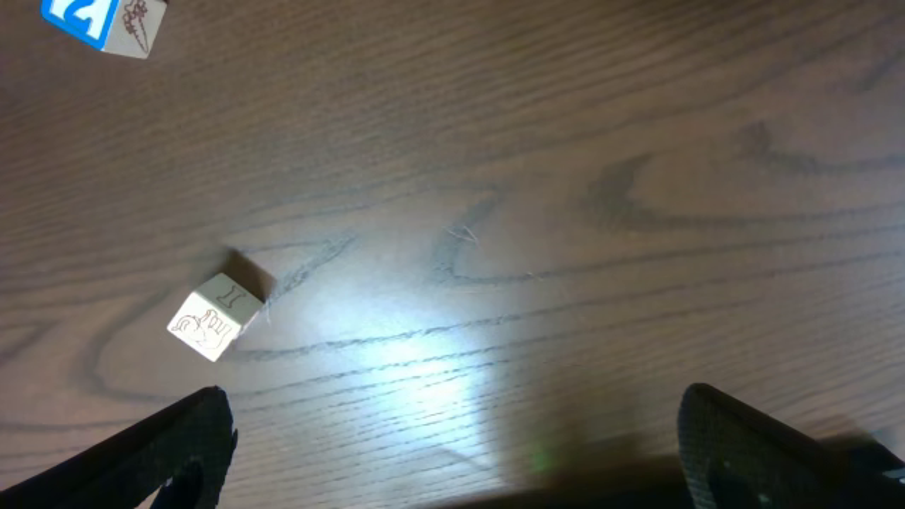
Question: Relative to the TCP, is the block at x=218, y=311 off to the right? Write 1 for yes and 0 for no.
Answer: 0

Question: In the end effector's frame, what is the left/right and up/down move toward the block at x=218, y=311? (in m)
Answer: left 0.119 and down 0.054

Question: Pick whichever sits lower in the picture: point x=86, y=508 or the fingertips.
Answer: point x=86, y=508

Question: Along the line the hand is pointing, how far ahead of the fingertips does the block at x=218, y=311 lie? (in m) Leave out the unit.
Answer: 0.128

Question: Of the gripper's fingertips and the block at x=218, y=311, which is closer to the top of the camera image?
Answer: the block at x=218, y=311

